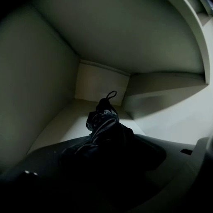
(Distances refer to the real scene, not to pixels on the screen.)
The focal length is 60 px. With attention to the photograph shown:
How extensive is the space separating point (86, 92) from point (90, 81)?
67 mm

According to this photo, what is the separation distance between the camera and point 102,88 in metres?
0.354

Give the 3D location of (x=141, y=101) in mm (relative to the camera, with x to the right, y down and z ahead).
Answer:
(138, -19, 224)

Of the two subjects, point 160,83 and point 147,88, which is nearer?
point 160,83

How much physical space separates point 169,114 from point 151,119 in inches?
2.45

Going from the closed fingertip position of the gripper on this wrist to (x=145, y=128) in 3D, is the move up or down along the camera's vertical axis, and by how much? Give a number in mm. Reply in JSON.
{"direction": "down", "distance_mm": 25}

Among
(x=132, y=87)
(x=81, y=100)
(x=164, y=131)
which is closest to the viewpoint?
(x=164, y=131)

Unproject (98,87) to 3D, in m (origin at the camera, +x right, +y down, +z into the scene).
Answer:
(-0.045, -0.110, 0.348)

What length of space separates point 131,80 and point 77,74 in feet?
0.970

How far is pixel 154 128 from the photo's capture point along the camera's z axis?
15.1 centimetres

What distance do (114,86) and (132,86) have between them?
0.103m

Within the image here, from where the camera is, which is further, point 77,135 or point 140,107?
point 140,107

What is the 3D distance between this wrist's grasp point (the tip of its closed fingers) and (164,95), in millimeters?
166

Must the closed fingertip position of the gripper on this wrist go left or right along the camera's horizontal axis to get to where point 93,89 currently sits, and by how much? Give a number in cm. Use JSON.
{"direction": "left", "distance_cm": 9.4}

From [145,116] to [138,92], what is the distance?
108 millimetres

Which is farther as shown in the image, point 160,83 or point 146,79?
point 146,79

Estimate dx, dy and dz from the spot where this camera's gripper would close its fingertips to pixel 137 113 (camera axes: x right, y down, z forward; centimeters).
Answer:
(10.9, -2.1, 13.4)

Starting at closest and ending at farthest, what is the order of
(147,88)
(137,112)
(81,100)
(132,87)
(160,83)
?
(160,83) → (147,88) → (137,112) → (132,87) → (81,100)

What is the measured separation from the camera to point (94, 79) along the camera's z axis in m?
0.329

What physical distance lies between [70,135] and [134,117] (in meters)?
0.245

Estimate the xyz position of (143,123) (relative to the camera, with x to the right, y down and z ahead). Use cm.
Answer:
(13.3, 6.4, 20.2)

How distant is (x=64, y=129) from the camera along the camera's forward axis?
0.516 feet

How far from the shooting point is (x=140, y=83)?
9.48 inches

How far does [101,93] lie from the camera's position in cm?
36.5

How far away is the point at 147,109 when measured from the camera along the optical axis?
0.190 metres

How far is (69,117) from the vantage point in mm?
207

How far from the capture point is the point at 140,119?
220 millimetres
